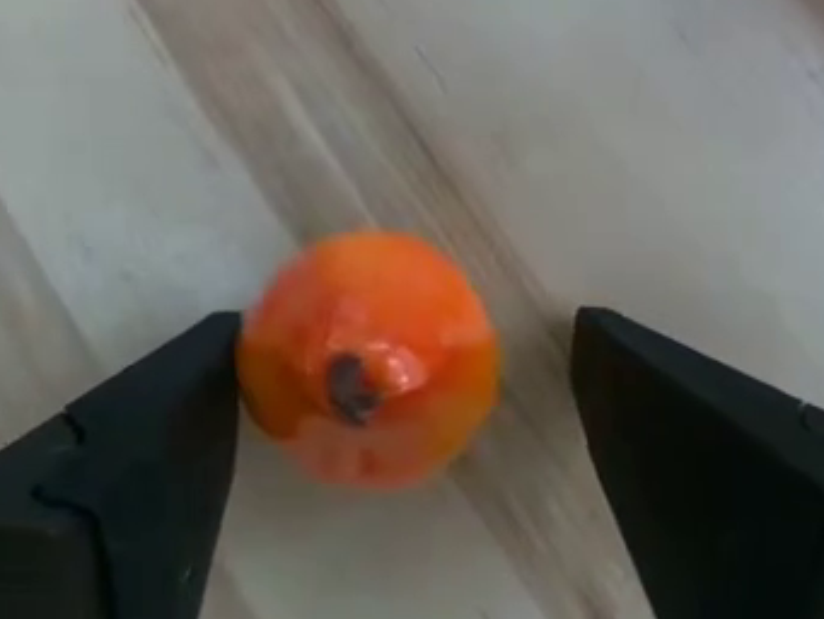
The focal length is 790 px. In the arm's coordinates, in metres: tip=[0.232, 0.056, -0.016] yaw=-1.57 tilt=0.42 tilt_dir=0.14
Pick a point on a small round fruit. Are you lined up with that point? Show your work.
Small round fruit: at (368, 361)
Spot straight below the gripper: (424, 352)
Error right in the picture ≈ -0.007 m
Error up in the picture ≈ 0.003 m
Picture right, in the arm's axes = (cos(yaw), sin(yaw)) = (cos(-1.57), sin(-1.57)) = (0.001, -1.000)
Picture up, in the arm's axes = (-sin(yaw), cos(yaw)) = (1.000, 0.001)
Move = error right · picture right + error up · picture up = -0.007 · (0.001, -1.000) + 0.003 · (1.000, 0.001) = (0.003, 0.007) m
New position = tip + move = (0.232, 0.056) + (0.003, 0.007) = (0.235, 0.063) m
Distance to move = √(0.003² + 0.007²) = 0.008 m
Lined up (within 0.02 m)? 0.008 < 0.02, so yes
